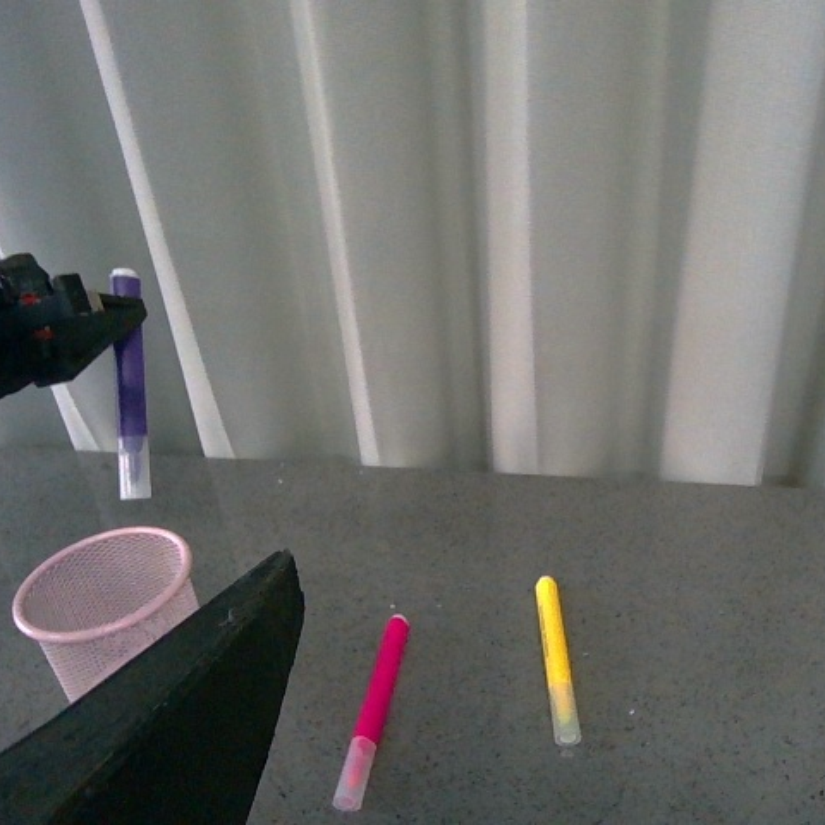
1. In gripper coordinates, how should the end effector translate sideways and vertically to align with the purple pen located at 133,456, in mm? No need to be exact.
left 234 mm; down 149 mm
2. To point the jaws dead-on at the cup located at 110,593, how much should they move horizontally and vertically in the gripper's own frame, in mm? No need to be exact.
left 245 mm; down 216 mm
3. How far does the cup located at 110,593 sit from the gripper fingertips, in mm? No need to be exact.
391 mm
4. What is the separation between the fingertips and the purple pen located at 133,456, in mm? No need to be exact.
381 mm
